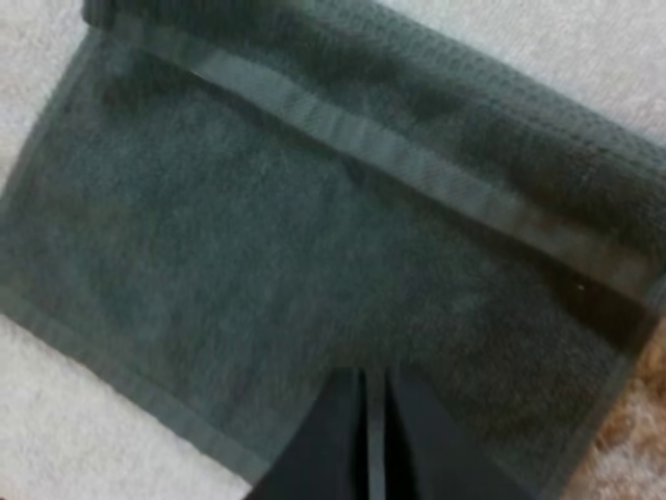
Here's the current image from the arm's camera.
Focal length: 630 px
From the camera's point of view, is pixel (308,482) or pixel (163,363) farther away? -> pixel (163,363)
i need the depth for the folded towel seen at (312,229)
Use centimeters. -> roughly 30 centimetres
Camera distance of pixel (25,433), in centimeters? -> roughly 32 centimetres
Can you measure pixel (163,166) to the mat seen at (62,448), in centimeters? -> roughly 15 centimetres
